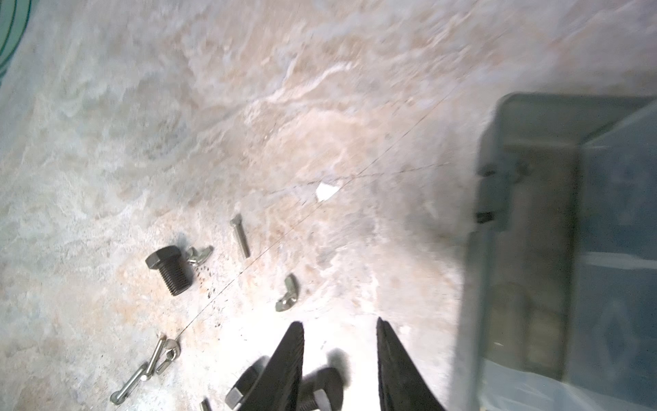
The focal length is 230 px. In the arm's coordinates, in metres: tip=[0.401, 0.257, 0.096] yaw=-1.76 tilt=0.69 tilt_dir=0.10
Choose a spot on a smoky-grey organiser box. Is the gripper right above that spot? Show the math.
Smoky-grey organiser box: at (526, 249)
Spot straight below the gripper: (359, 295)
Gap right in the image ≈ 0.117 m
Gap up in the image ≈ 0.035 m
Image right, in the arm's axes = (cos(yaw), sin(yaw)) = (cos(-1.76), sin(-1.76)) = (-0.188, -0.982)
Image up, in the arm's axes = (-sin(yaw), cos(yaw)) = (0.982, -0.188)
Move = gap right × image right + gap up × image up = 0.117 × (-0.188, -0.982) + 0.035 × (0.982, -0.188) = (0.012, -0.121) m
Goal = tip + move = (0.401, 0.257) + (0.012, -0.121) = (0.413, 0.136) m
Distance to move = √(0.012² + (-0.121)²) = 0.122 m
Lined up (within 0.02 m)? 0.122 ≥ 0.02, so no
